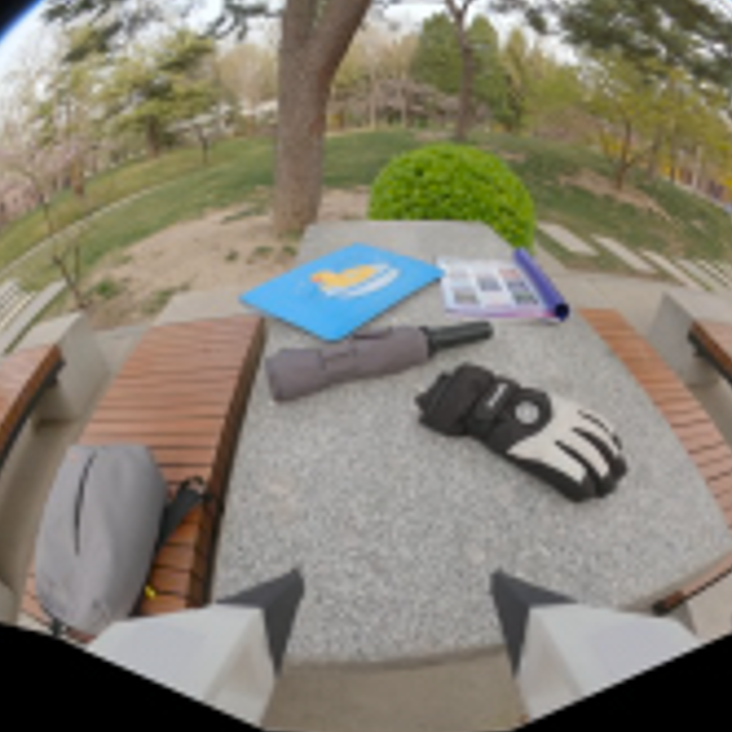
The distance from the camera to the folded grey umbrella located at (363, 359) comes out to 0.51 meters.
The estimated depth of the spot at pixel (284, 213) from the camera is 2.98 meters.
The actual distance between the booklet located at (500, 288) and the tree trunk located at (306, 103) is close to 2.54 meters.
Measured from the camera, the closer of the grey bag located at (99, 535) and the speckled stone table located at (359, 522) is the speckled stone table.
